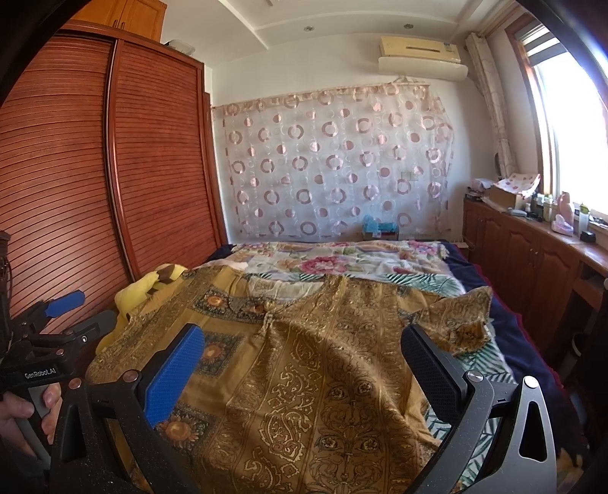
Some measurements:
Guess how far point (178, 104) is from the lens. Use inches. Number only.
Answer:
37.9
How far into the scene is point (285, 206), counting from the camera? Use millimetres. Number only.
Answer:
2222
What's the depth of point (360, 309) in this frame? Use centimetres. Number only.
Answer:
41.3
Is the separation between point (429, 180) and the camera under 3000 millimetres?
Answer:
Yep.
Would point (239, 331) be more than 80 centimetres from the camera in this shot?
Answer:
Nope.
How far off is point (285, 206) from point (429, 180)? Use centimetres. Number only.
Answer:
137.6
